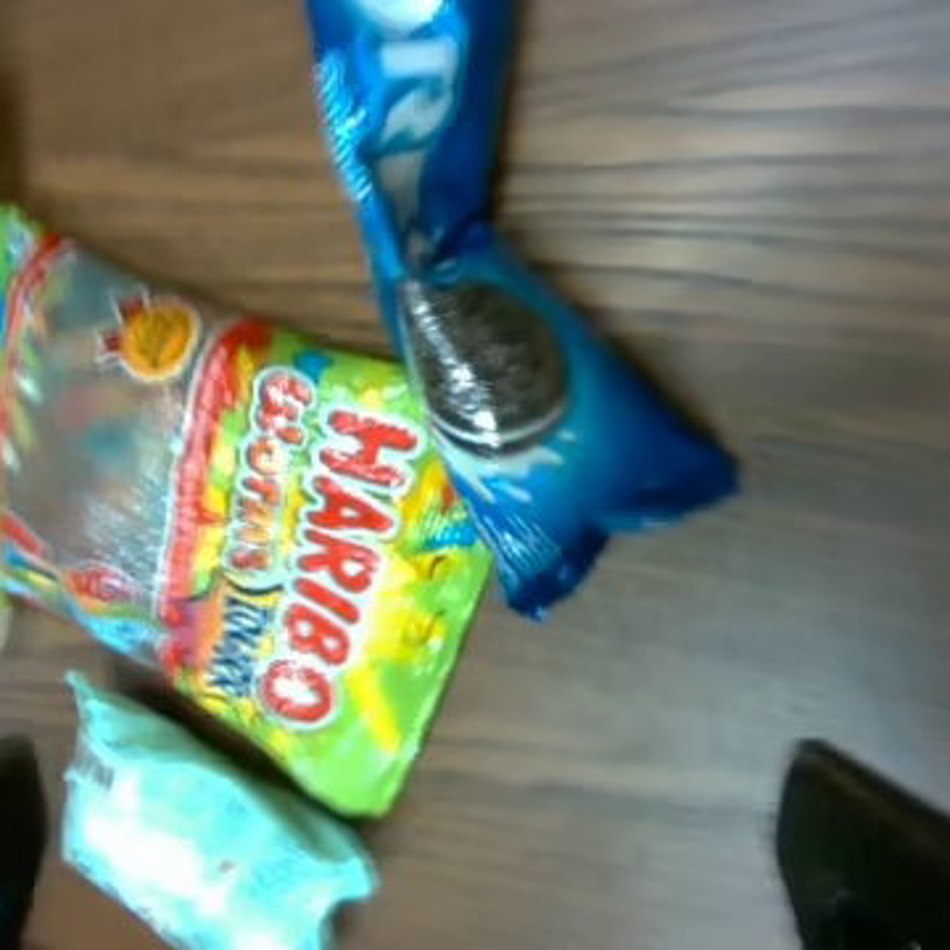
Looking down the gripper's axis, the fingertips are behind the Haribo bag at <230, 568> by 5.6 in.
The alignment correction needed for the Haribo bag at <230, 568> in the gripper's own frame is 2.0 in to the left and 2.3 in down.
